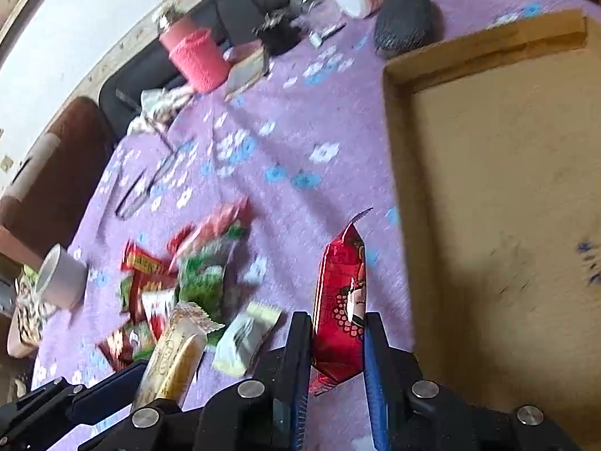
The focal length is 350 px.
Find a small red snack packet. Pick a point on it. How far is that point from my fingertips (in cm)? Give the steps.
Where the fingertips would meet: at (334, 327), depth ≈ 12.9 cm
Small red snack packet: at (338, 322), depth ≈ 10.9 cm
Forward = object depth − fingertip depth = 10.9 − 12.9 = -2.0 cm
Right of the fingertips ≈ 0.1 cm
Down from the fingertips ≈ -0.7 cm
Distance = √(forward² + right² + down²) = √((-2.0)² + 0.1² + (-0.7)²) = 2.1 cm
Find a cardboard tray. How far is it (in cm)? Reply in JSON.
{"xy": [595, 263], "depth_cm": 14.4}
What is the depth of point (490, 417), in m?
0.069
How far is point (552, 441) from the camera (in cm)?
5.4
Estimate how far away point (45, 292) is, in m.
0.359
